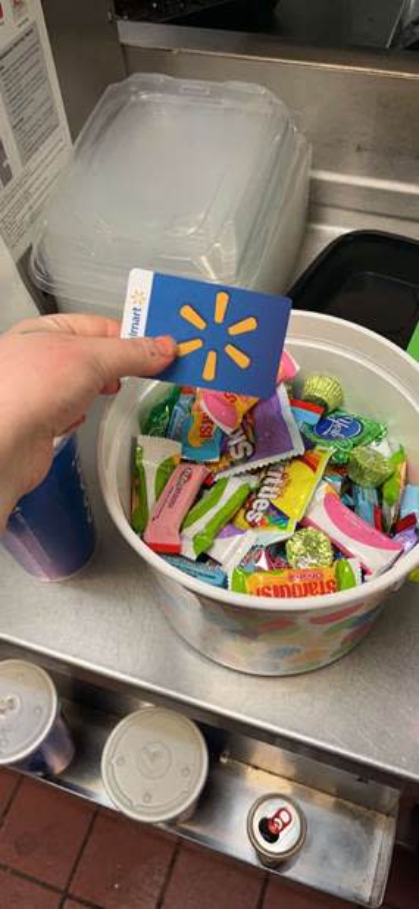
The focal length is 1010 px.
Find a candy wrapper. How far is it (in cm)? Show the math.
Pixel: (297, 580)
Endpoints: (230, 585), (360, 576)
Size in the image = sqrt((360 - 230)**2 + (585 - 576)**2) = 130 px
True size ~ 7.3 cm
Depth = focal length * true size / size in the image = 1010 * 7.3 / 130 = 56.7 cm
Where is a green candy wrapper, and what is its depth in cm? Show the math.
Pixel: (150, 475)
Endpoints: (135, 532), (160, 439)
Size in the image = sqrt((160 - 135)**2 + (532 - 439)**2) = 96 px
True size ~ 6.1 cm
Depth = focal length * true size / size in the image = 1010 * 6.1 / 96 = 64.2 cm
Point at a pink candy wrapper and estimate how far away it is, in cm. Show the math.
Pixel: (352, 532)
Endpoints: (312, 501), (391, 564)
Size in the image = sqrt((391 - 312)**2 + (564 - 501)**2) = 101 px
True size ~ 6.1 cm
Depth = focal length * true size / size in the image = 1010 * 6.1 / 101 = 61.0 cm
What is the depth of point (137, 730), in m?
0.827
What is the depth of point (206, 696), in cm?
64.0
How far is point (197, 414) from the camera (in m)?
0.675
